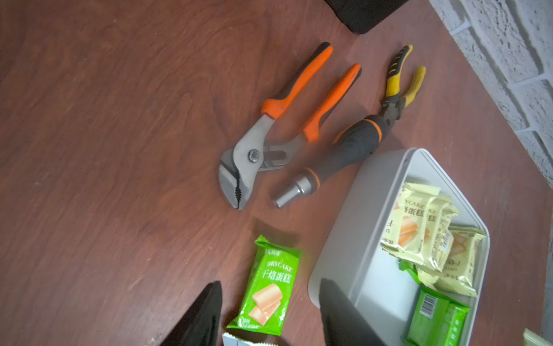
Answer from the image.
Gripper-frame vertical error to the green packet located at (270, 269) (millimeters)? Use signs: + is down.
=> 57
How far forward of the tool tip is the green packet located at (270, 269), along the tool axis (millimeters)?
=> 55
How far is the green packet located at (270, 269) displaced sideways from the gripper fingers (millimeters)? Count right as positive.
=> -2
